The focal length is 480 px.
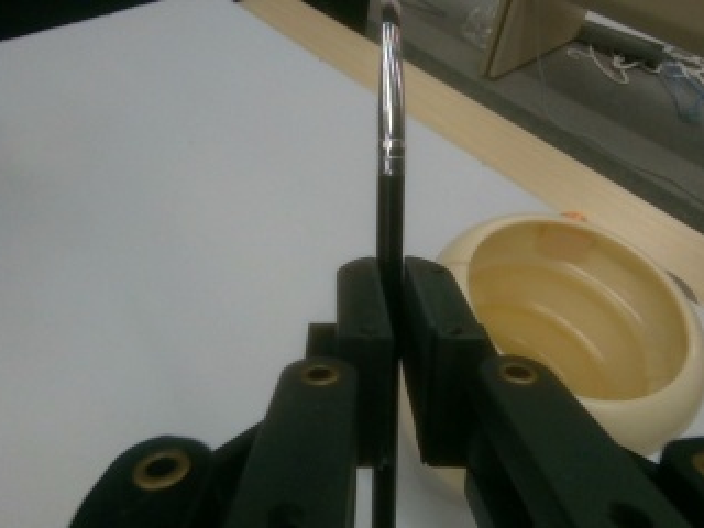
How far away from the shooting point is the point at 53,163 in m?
0.343

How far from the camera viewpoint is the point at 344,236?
321mm

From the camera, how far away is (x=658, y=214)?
387 mm

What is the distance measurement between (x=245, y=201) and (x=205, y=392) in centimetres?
14.2

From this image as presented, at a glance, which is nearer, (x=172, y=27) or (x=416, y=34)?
(x=172, y=27)

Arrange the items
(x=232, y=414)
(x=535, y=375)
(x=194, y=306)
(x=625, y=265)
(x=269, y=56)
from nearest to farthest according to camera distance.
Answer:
1. (x=535, y=375)
2. (x=625, y=265)
3. (x=232, y=414)
4. (x=194, y=306)
5. (x=269, y=56)

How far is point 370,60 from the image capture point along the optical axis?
51.0 cm

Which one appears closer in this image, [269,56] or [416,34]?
[269,56]

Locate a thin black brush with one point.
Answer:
(388,199)

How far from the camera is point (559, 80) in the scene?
6.269 ft

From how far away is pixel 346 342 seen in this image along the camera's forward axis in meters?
0.074

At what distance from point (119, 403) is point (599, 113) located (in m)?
1.967

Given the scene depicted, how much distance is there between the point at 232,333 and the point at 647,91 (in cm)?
218.1

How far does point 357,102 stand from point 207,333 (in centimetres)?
25.3

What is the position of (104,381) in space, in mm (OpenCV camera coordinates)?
(-128, 61, 245)

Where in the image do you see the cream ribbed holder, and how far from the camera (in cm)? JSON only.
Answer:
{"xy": [581, 320], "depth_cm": 21.9}

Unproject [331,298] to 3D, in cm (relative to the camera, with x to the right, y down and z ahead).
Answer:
(-1.3, 2.1, 28.9)

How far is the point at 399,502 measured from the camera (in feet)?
0.719

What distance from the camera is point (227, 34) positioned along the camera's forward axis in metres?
0.481
